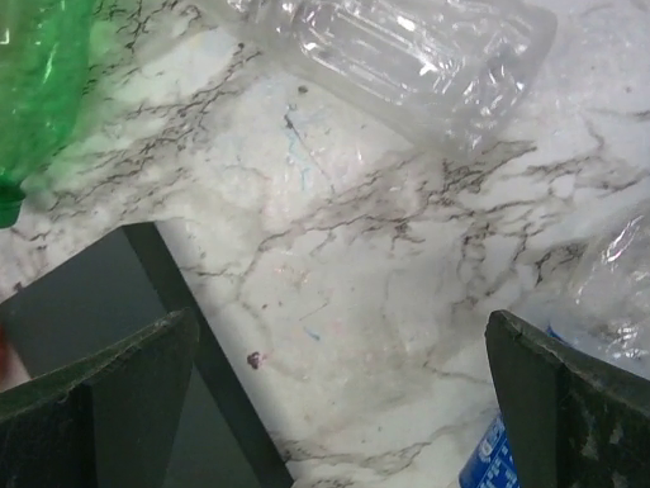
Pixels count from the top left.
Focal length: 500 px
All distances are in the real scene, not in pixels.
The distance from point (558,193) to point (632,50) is 6.2 centimeters.
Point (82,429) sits 9.2 centimeters from the camera.
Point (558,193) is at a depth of 20.5 centimeters.
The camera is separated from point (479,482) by 18.6 centimeters.
